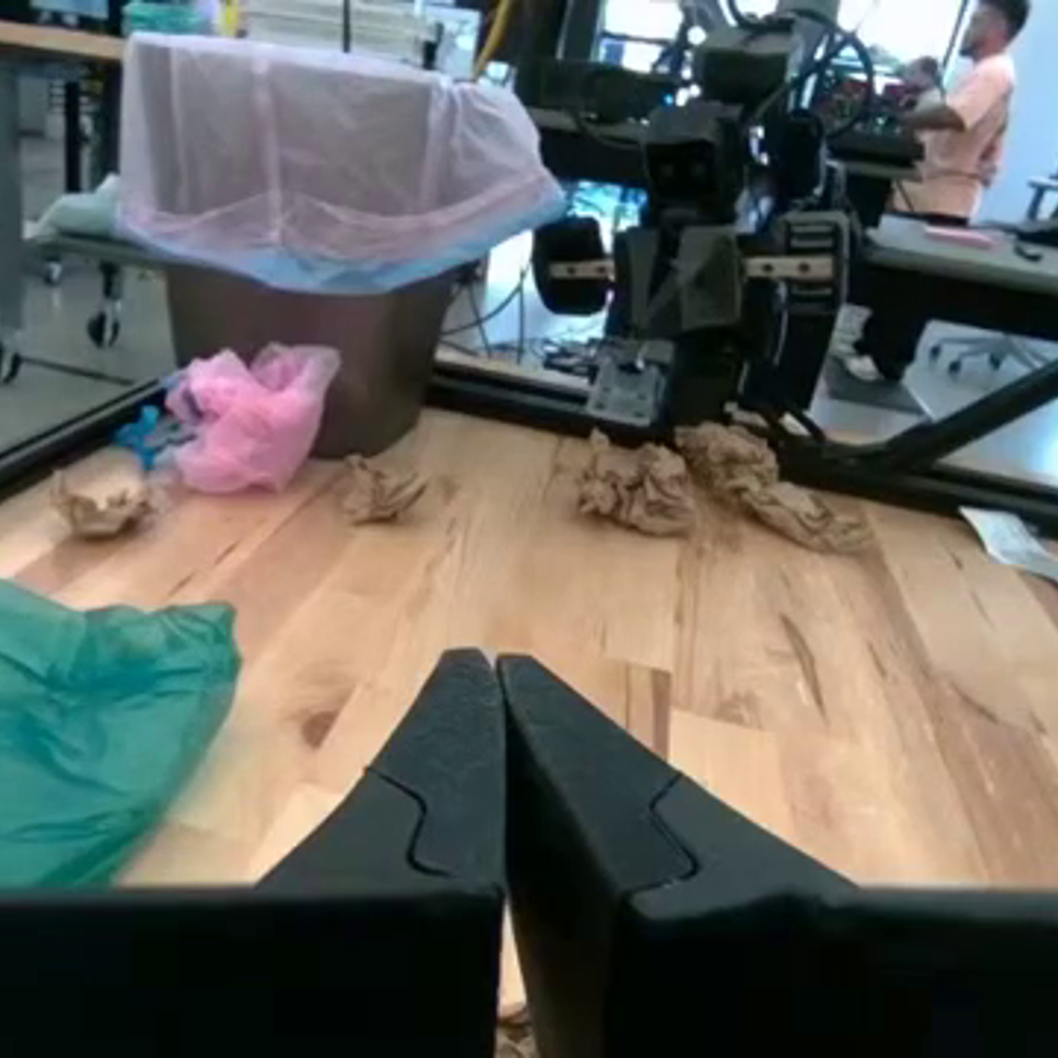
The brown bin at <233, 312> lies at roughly 60.4 centimetres from the camera.
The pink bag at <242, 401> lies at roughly 57.1 centimetres from the camera.
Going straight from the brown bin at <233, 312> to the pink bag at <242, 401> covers 7.0 centimetres.
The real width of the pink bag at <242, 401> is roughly 8.8 centimetres.
